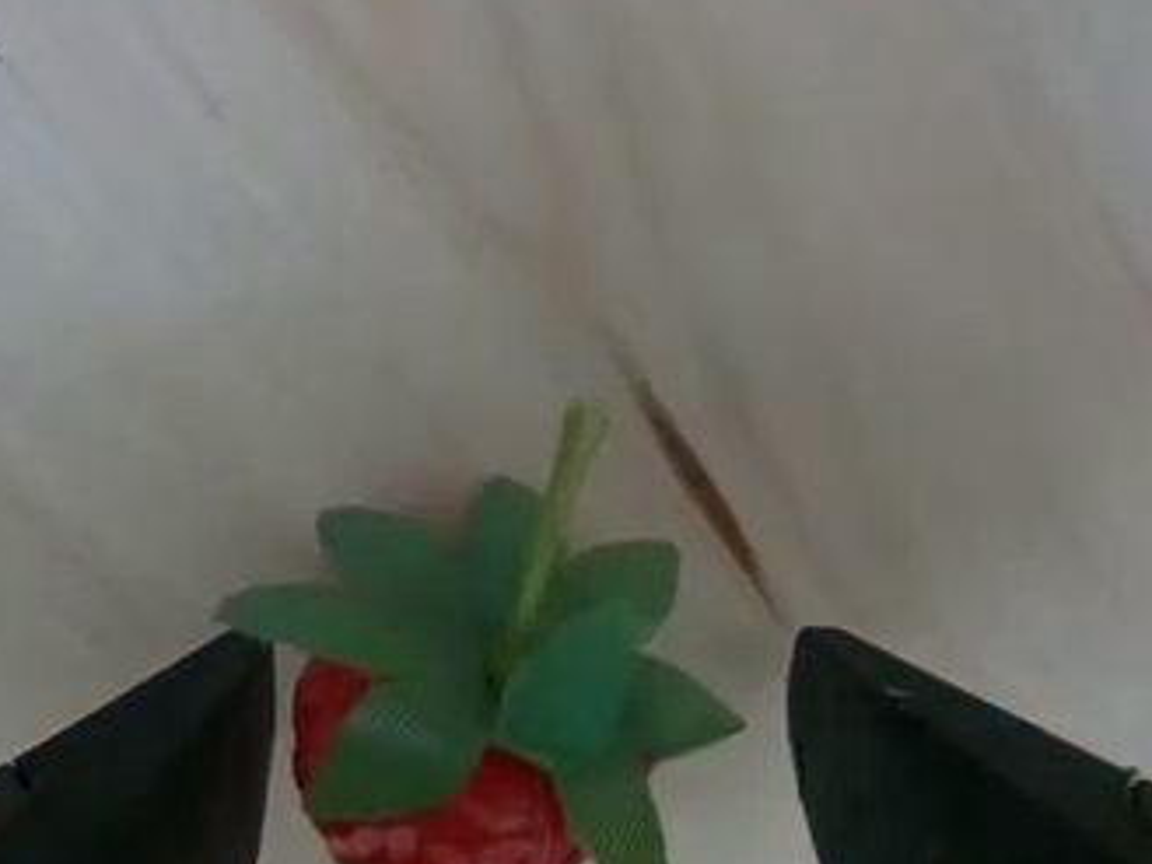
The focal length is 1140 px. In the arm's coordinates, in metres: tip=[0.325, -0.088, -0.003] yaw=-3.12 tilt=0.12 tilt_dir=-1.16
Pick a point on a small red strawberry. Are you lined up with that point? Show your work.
Small red strawberry: pixel (491, 711)
Going straight down, the gripper lands at: (542, 680)
Gap right in the picture ≈ -0.005 m
Gap up in the picture ≈ 0.002 m
Picture right, in the arm's axes = (cos(yaw), sin(yaw)) = (cos(-3.12), sin(-3.12)) = (-1.000, -0.022)
Picture up, in the arm's axes = (-sin(yaw), cos(yaw)) = (0.022, -1.000)
Move = gap right × picture right + gap up × picture up = -0.005 × (-1.000, -0.022) + 0.002 × (0.022, -1.000) = (0.005, -0.002) m
Goal = tip + move = (0.325, -0.088) + (0.005, -0.002) = (0.330, -0.090) m
Length of the move = √(0.005² + (-0.002)²) = 0.005 m
Lined up (within 0.02 m)? 0.005 < 0.02, so yes
